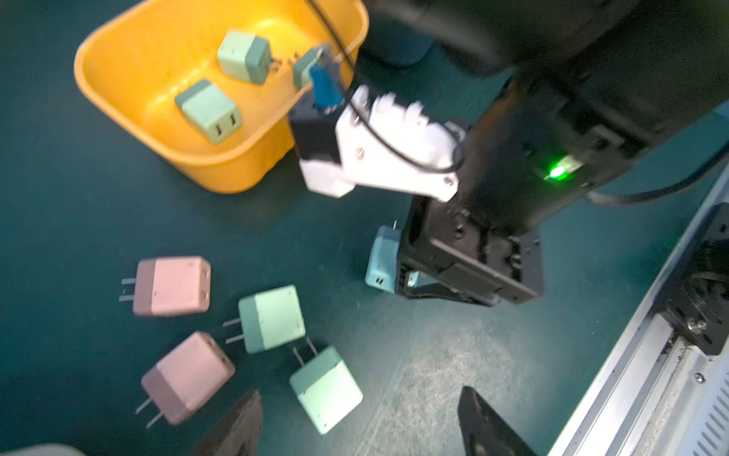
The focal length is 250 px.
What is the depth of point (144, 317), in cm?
20.8
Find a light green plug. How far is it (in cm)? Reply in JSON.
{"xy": [211, 111], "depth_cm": 23.8}
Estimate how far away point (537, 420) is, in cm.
22.7
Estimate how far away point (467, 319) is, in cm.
24.4
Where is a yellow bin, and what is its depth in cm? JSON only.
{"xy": [148, 54], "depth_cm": 23.0}
